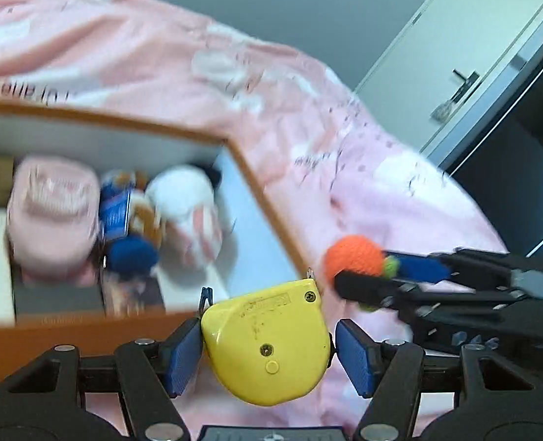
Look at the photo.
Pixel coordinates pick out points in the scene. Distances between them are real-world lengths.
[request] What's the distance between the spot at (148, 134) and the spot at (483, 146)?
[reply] Looks like 78.5 inches.
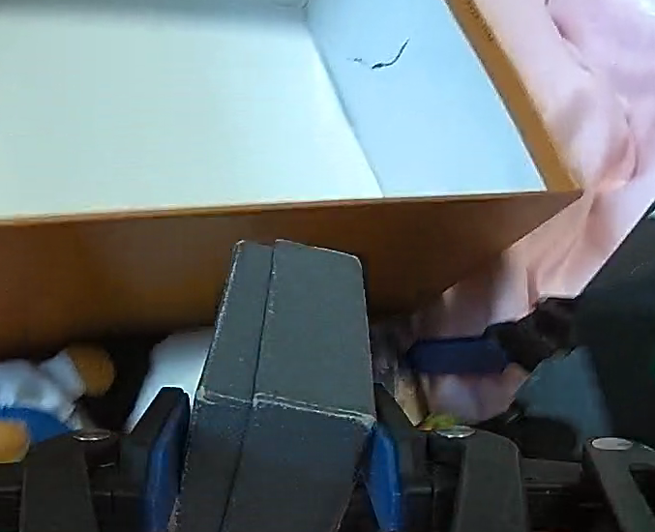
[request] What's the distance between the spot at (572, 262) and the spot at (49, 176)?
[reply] Looks like 10.0 inches.
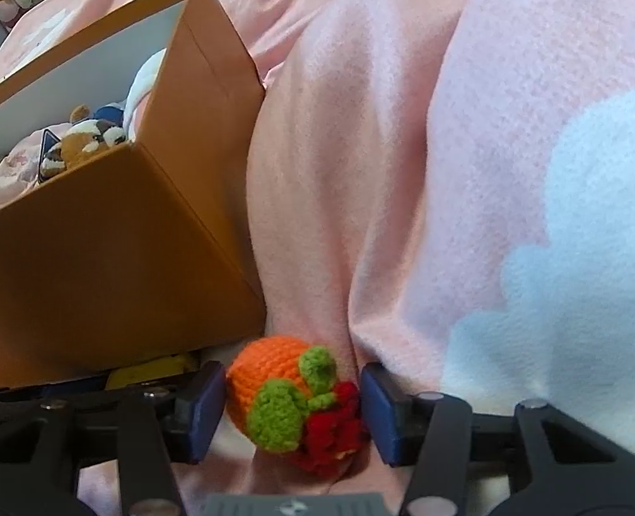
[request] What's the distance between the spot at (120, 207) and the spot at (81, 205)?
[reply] Looks like 0.5 inches.
